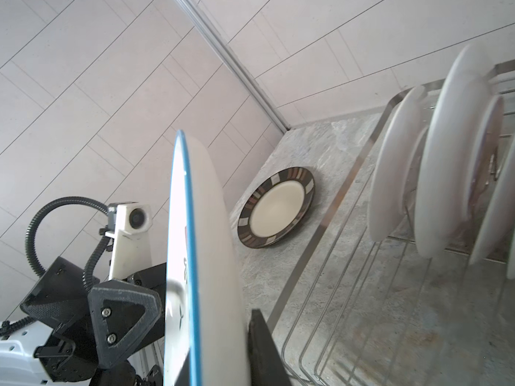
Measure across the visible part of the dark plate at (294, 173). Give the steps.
Real size ≈ 22.0 cm
Edge pixels: (241, 242), (311, 172)
Size in pixels = √((311 - 241)² + (242 - 172)²) = 99 px
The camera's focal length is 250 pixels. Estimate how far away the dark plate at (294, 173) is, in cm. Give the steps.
Depth = focal length × real size / size in pixels = 250 × 22.0 / 99 = 55.6 cm
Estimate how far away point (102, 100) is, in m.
0.689
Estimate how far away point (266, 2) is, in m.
0.588
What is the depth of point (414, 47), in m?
0.464
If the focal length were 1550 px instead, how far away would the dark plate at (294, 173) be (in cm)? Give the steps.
Depth = focal length × real size / size in pixels = 1550 × 22.0 / 99 = 344.4 cm
